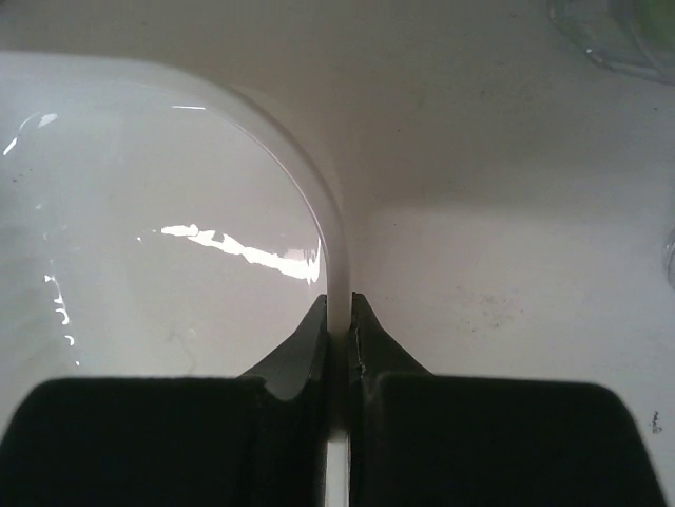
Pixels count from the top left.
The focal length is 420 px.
* **distance from camera to point (393, 220) (cm):** 17.2
* **point (537, 249) z distance from camera (cm):** 17.4
* **how much farther point (238, 240) is than point (591, 112) (cm):** 3.3
* **viewer distance to point (274, 205) (cm):** 17.3
